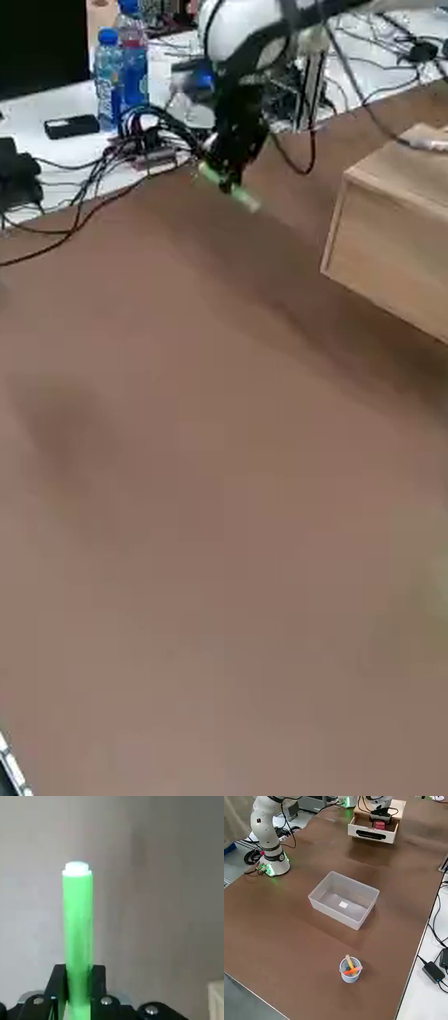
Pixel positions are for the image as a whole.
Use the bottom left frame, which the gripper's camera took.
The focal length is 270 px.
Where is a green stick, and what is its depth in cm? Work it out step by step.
Location: (78, 916)
Edge pixels: (65, 957), (92, 957)
Size in pixels = 92 - 65 = 27 px
Physical size ≈ 1.5 cm
Depth = focal length × physical size / size in pixels = 270 × 1.5 / 27 = 15.0 cm
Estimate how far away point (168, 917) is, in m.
0.345
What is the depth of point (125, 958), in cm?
35.5
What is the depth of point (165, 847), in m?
0.333
